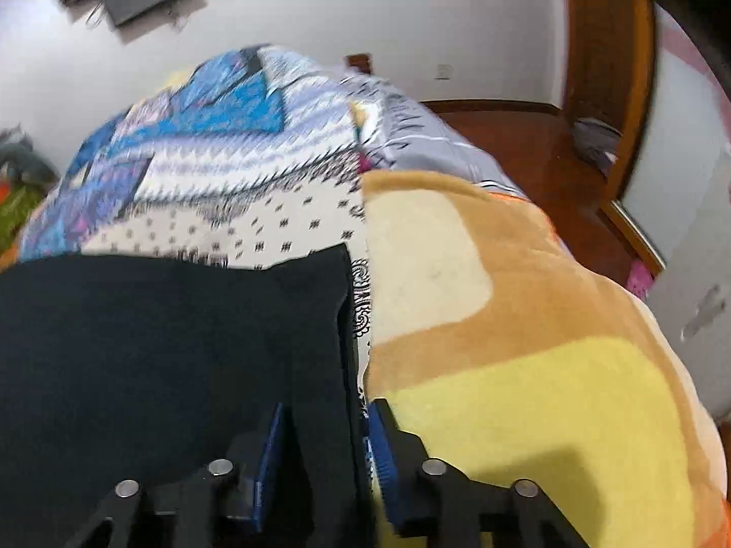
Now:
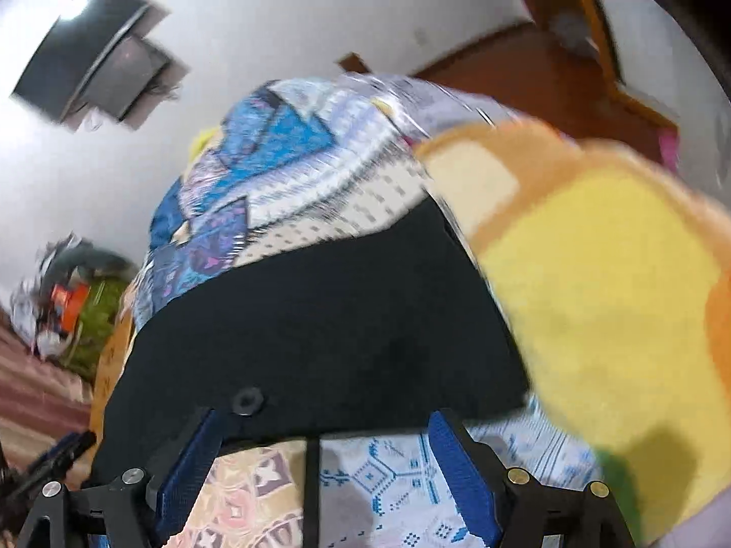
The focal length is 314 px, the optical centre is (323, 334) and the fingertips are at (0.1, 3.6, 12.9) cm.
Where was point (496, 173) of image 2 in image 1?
[461, 259]
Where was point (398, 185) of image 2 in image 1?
[316, 213]
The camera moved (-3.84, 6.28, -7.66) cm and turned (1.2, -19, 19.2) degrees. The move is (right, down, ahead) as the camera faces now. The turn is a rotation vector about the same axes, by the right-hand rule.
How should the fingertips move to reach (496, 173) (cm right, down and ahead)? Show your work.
Same point in image 1: (461, 259)
Lens distortion: too large to triangulate
Depth ≈ 20.1 cm
Right of the camera ≈ 13.9 cm
Down from the camera ≈ -13.0 cm
Offset = (right, down, depth) - fingertips = (13.9, -13.0, 20.1) - (0.1, 3.6, 12.9) = (13.8, -16.6, 7.2) cm
Between the fingers? no
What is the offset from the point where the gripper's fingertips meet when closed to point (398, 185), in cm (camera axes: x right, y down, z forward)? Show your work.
Same point in image 1: (316, 213)
Lens distortion: too large to triangulate
Depth ≈ 27.3 cm
Right of the camera ≈ 7.2 cm
Down from the camera ≈ -14.4 cm
Offset = (right, down, depth) - fingertips = (7.2, -14.4, 27.3) - (0.1, 3.6, 12.9) = (7.1, -18.0, 14.4) cm
Between the fingers? no
